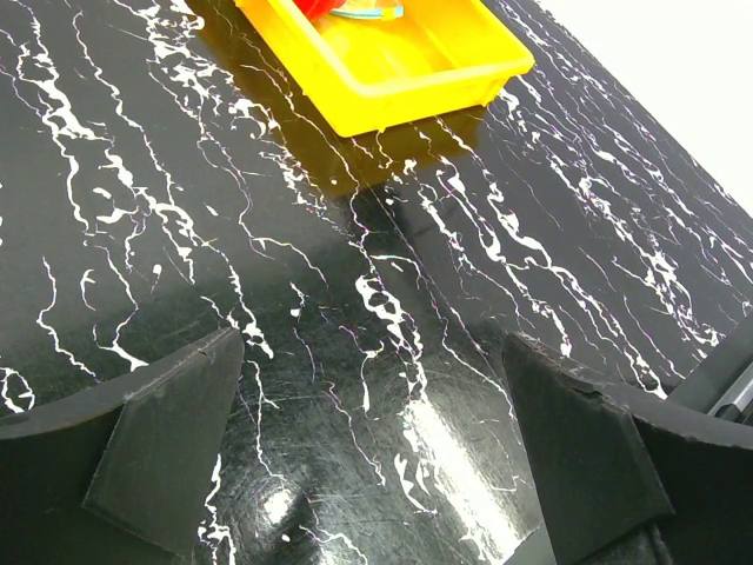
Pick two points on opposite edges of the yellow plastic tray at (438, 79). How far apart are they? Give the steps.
Real size ≈ 24.5 cm
Edge pixels: (287, 68), (530, 68)
Size in pixels = 530 - 287 = 243 px
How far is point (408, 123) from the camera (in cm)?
45.0
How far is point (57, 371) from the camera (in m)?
0.240
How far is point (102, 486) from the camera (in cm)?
7.3
